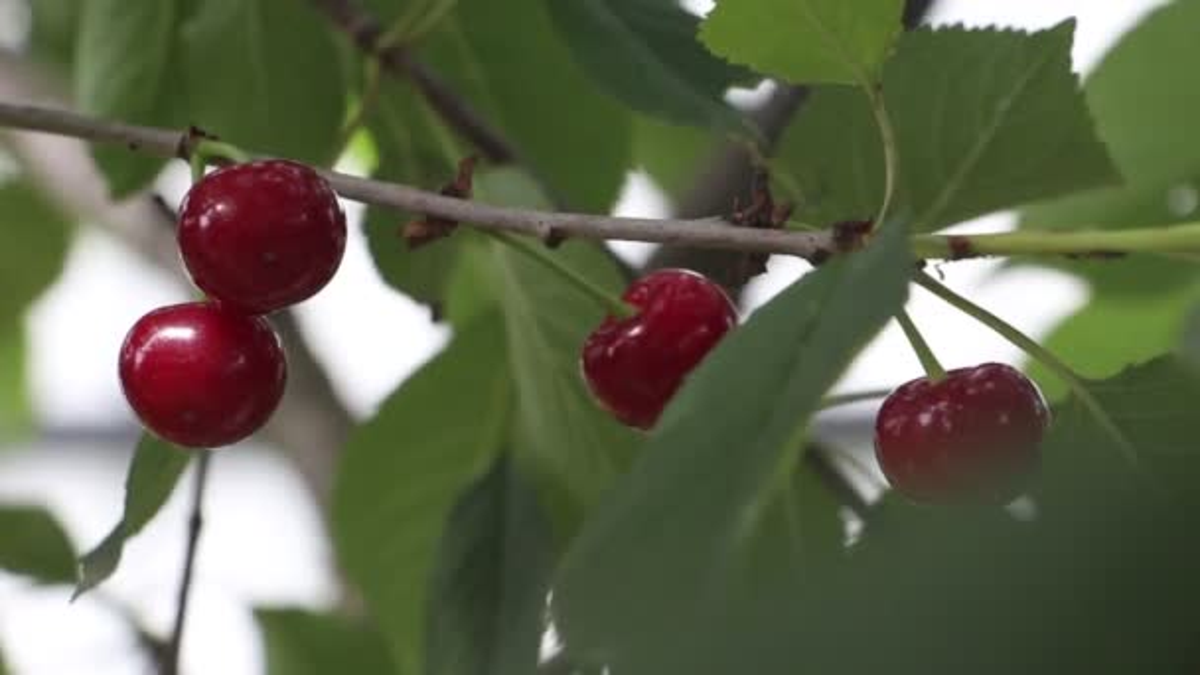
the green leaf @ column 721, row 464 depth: 0.24 m
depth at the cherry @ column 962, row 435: 0.30 m
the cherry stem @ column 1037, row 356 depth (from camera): 0.30 m
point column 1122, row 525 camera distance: 0.22 m
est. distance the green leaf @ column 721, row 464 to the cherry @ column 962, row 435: 0.07 m
